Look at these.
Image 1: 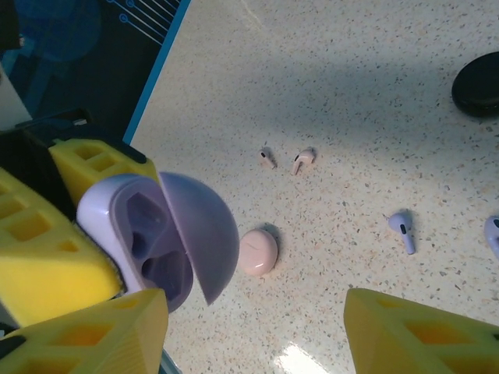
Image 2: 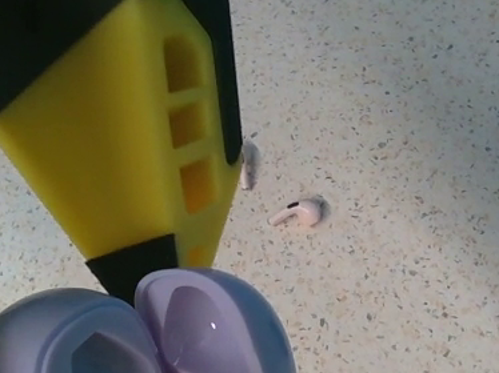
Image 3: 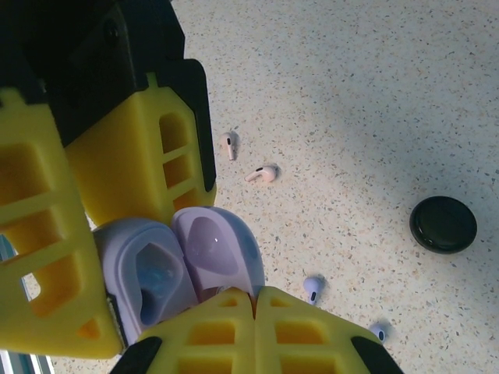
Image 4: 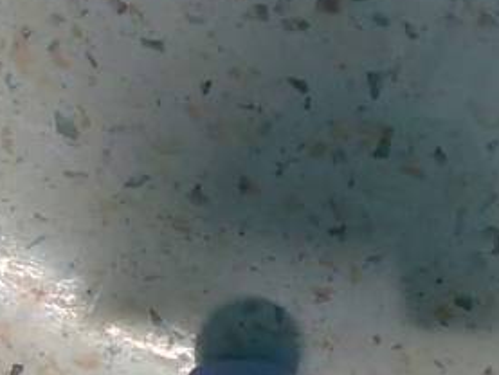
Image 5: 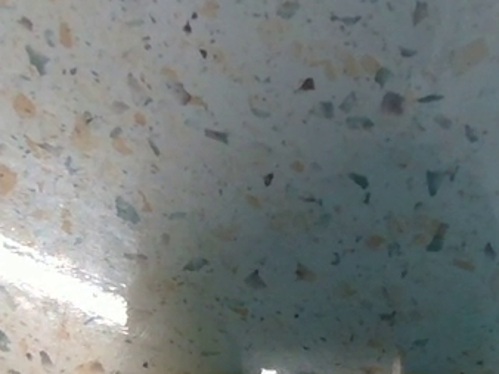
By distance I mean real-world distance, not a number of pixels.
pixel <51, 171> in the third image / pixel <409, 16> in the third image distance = 41.8 cm
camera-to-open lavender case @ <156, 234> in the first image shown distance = 9.4 cm
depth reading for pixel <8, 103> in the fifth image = 8.2 cm
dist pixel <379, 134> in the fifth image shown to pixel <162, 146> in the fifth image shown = 3.0 cm
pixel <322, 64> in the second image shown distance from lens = 37.0 cm
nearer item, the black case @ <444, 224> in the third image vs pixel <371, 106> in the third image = The black case @ <444, 224> in the third image
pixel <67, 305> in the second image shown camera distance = 7.7 cm
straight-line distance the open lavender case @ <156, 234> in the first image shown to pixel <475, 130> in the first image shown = 25.1 cm
